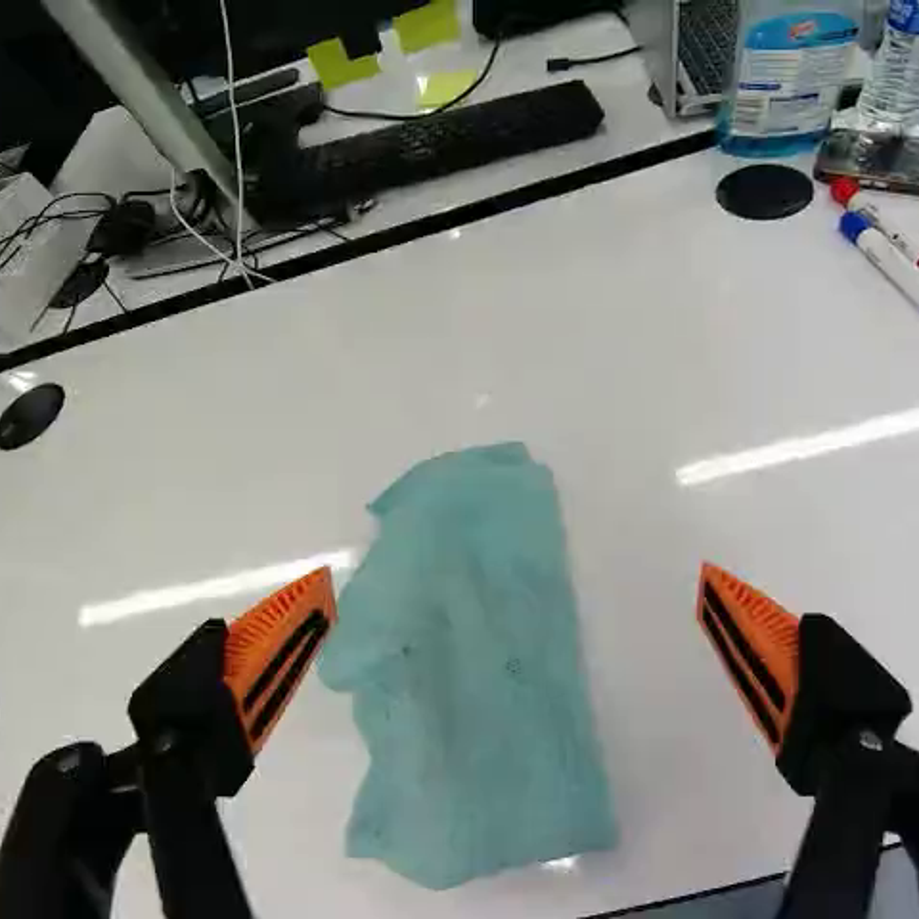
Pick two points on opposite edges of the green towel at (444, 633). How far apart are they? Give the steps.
Physical size ≈ 24.9 cm
Opposite edges: (415, 467), (488, 874)
Size in pixels = √((488 − 415)² + (874 − 467)²) = 413 px
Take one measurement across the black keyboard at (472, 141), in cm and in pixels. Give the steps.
Physical size ≈ 43.3 cm
Opposite edges: (257, 190), (602, 112)
Size in pixels = √((602 − 257)² + (190 − 112)²) = 354 px
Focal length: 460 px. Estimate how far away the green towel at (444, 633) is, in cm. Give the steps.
Depth = focal length × physical size ÷ size in pixels = 460 × 24.9 ÷ 413 = 27.7 cm
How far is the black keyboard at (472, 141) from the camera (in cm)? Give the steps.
Depth = focal length × physical size ÷ size in pixels = 460 × 43.3 ÷ 354 = 56.3 cm
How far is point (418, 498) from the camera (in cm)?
33.1
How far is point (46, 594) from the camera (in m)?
0.386
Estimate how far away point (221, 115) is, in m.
0.738
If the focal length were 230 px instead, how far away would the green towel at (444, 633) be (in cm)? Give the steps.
Depth = focal length × physical size ÷ size in pixels = 230 × 24.9 ÷ 413 = 13.9 cm
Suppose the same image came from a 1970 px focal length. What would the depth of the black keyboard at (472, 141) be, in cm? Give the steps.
Depth = focal length × physical size ÷ size in pixels = 1970 × 43.3 ÷ 354 = 241.0 cm
